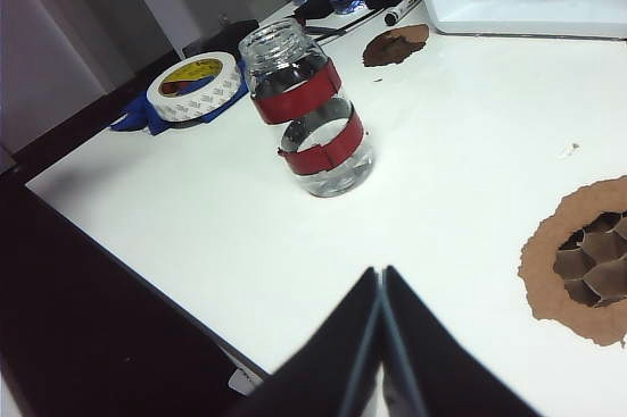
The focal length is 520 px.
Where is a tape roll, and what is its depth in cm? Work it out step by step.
Pixel: (178, 97)
Endpoints: (154, 107), (236, 66)
Span in the image = sqrt((236 - 154)^2 + (107 - 66)^2) = 92 px
Actual span ≈ 11.1 cm
Depth = focal length * actual span / span in the image = 520 * 11.1 / 92 = 62.7 cm
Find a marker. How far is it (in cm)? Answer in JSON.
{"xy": [395, 14], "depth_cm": 65.0}
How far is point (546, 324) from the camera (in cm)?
24.8
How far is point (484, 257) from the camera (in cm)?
29.6
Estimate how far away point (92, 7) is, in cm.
355.7
